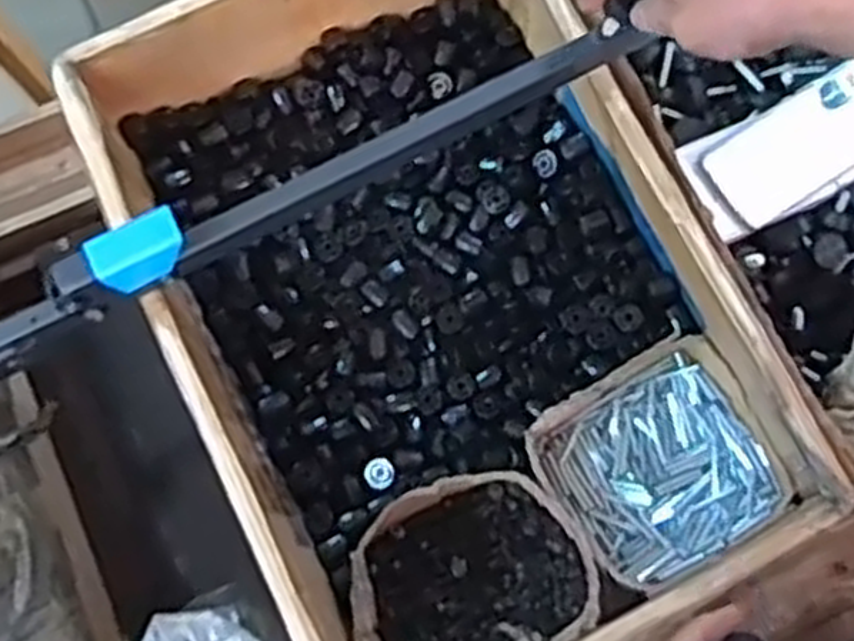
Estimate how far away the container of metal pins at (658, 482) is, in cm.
78.3
